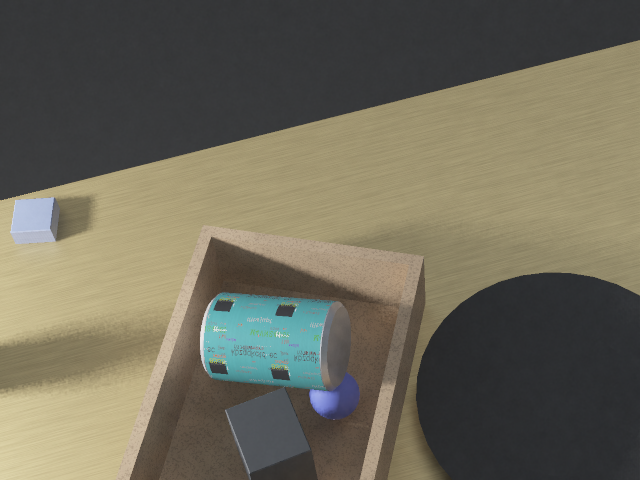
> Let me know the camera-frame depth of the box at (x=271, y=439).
101.0 cm.
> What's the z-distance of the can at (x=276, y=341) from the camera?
102.6 cm.
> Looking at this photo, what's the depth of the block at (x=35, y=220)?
123.0 cm.
